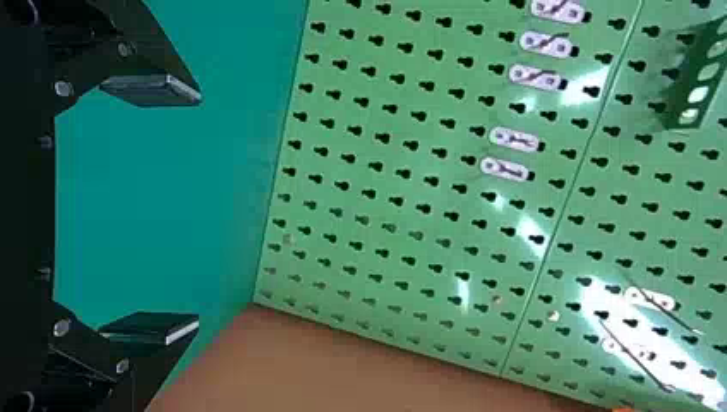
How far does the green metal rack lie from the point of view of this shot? 620 millimetres.
